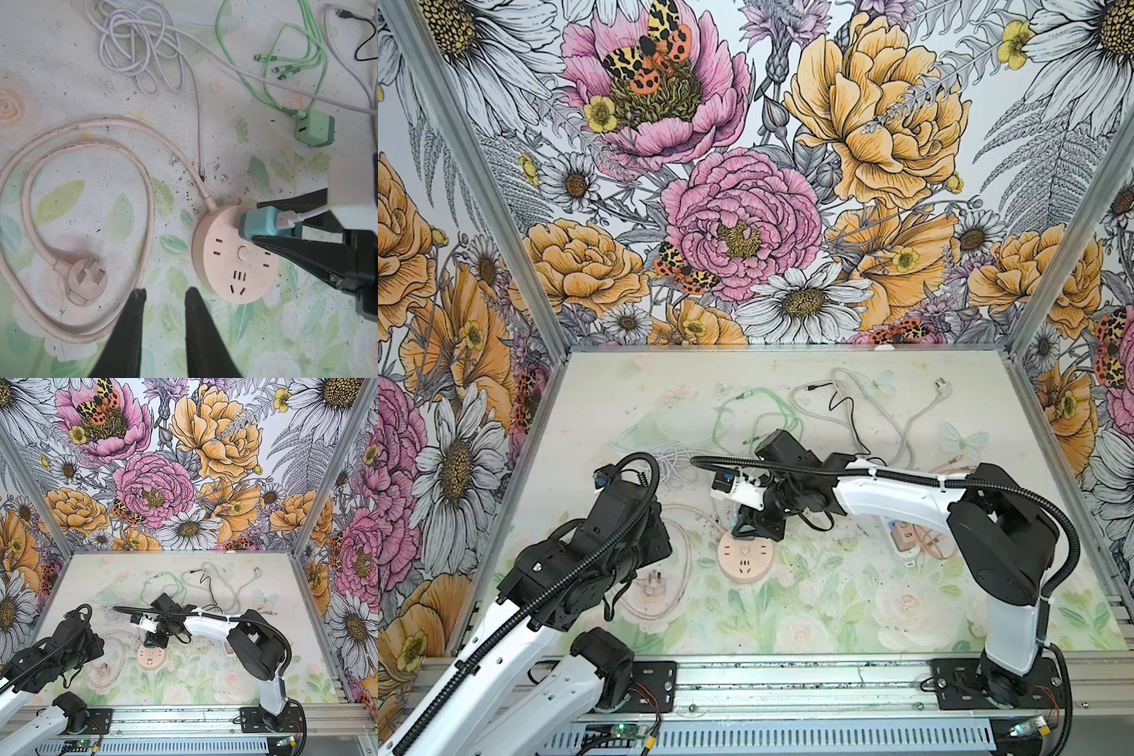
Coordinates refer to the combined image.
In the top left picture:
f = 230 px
distance from camera to the round pink socket hub near x=234, y=258: 257 mm
distance from camera to the three-pin plug near x=85, y=279: 212 mm
distance from camera to the small teal charger plug near x=258, y=225: 217 mm
the small teal charger plug near x=258, y=225 lateral displacement: 89 mm right
lateral correction for the three-pin plug near x=85, y=279: left
